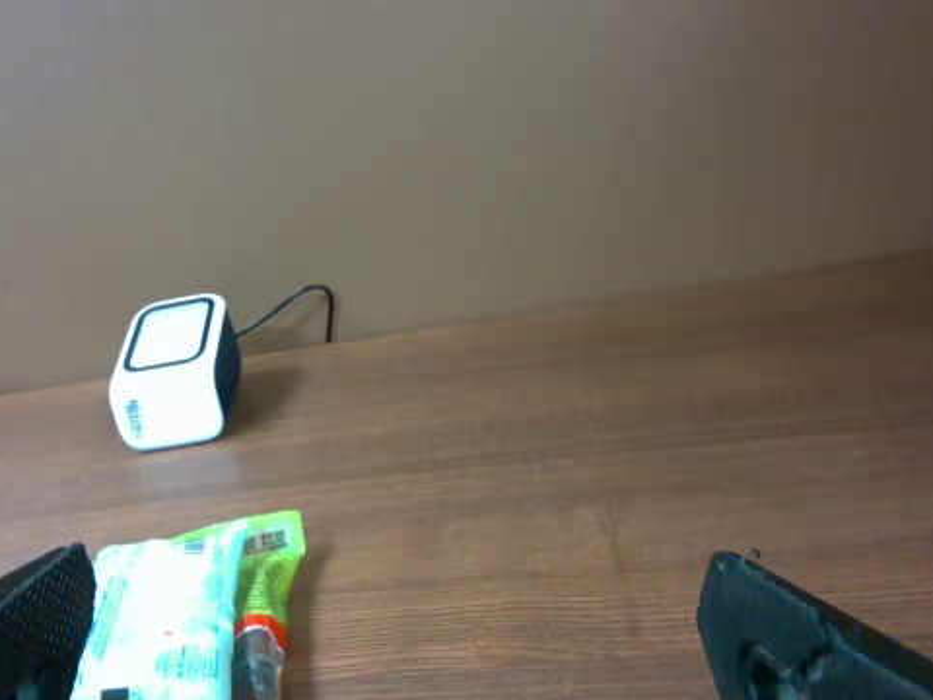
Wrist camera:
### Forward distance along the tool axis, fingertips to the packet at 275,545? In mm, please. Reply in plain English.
Measured along the approach axis, the fingertips are short of the packet at 275,545 by 198 mm.

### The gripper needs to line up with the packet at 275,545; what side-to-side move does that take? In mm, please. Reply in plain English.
I need to move sideways to line up with the packet at 275,545, and the move is 68 mm to the left.

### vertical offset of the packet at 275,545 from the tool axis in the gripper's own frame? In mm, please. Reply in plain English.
For the arm to point straight at the packet at 275,545, its up/down shift in the end effector's frame is 172 mm down.

